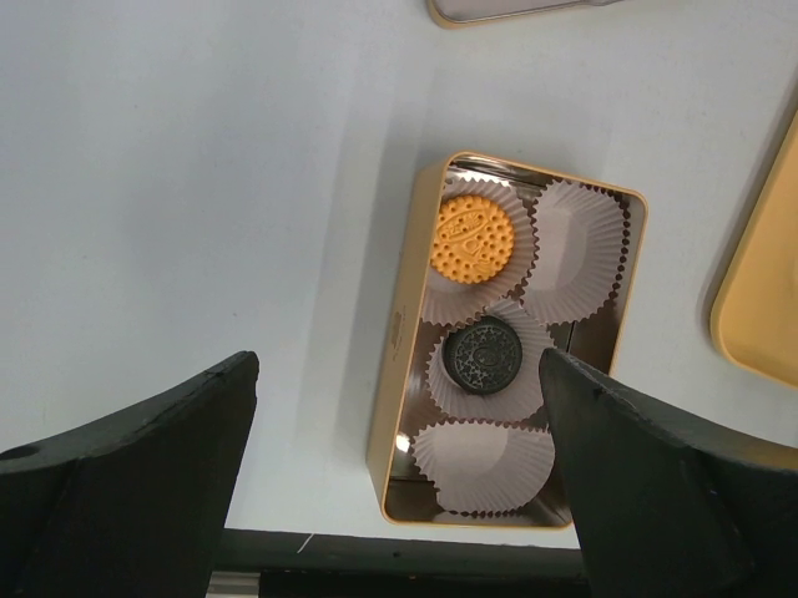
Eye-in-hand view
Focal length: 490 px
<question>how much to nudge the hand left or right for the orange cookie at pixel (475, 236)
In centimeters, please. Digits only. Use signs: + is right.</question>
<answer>4.1</answer>
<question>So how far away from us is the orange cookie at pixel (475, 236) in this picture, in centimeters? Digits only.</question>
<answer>26.3</answer>
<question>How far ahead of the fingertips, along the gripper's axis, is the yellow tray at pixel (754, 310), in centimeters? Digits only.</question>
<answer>12.7</answer>
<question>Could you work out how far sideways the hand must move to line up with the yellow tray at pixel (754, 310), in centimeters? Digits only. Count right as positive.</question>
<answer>24.7</answer>
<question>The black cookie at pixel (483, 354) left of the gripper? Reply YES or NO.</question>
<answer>NO</answer>
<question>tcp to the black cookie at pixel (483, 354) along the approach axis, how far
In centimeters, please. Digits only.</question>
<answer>7.4</answer>
